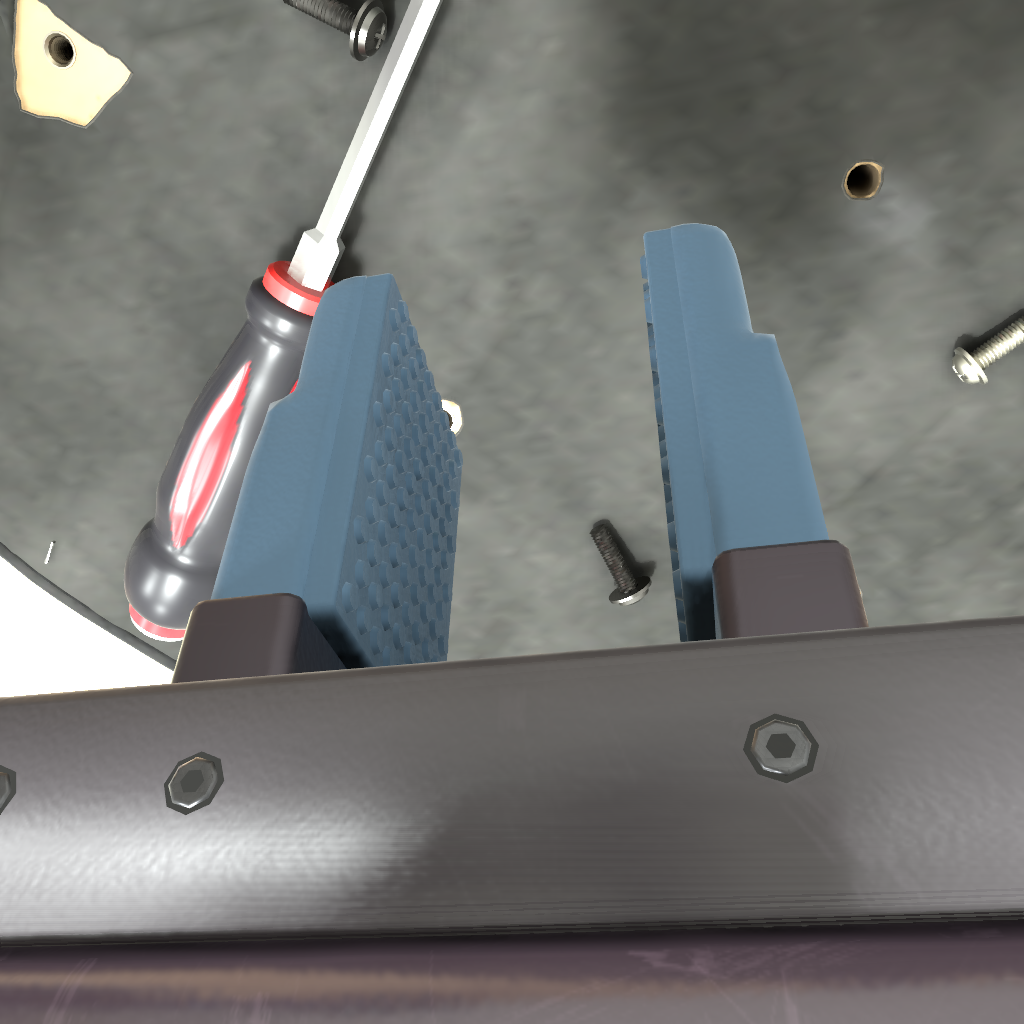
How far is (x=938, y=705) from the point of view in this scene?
0.061 metres

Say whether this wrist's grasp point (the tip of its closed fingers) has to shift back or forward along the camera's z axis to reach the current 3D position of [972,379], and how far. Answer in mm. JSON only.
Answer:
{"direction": "forward", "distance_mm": 110}

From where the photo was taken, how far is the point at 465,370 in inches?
10.34

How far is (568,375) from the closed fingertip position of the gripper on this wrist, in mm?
134

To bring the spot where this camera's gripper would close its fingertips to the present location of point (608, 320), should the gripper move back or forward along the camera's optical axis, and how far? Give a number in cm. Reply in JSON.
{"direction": "forward", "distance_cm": 12.4}

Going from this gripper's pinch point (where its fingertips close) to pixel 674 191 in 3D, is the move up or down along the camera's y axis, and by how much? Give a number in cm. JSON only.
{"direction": "up", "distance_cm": 6.2}

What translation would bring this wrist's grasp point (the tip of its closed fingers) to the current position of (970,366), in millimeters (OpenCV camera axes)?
(116, -16, 108)

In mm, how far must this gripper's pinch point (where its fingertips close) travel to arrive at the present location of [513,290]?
128

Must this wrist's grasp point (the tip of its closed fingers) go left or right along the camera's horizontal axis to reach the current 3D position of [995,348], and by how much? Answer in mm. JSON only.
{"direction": "right", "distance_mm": 123}

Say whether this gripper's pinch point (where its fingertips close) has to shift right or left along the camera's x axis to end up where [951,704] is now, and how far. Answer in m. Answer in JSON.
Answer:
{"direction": "right", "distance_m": 0.025}

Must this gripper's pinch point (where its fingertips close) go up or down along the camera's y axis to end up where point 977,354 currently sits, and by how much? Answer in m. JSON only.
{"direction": "up", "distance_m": 0.020}

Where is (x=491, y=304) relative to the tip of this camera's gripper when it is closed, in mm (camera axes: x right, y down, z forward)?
(-10, -36, 123)

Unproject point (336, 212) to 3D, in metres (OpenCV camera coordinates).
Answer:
(-0.044, -0.076, 0.229)

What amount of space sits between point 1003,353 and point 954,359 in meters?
0.012

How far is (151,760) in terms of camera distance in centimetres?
7.1

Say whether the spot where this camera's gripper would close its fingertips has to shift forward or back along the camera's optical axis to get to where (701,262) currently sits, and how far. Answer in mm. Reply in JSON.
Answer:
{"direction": "back", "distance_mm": 25}

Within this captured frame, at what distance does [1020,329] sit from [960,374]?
18 millimetres

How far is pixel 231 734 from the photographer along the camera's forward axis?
0.071 m

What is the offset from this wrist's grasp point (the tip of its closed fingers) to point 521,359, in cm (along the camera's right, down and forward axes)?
(-0.1, -2.2, 13.1)
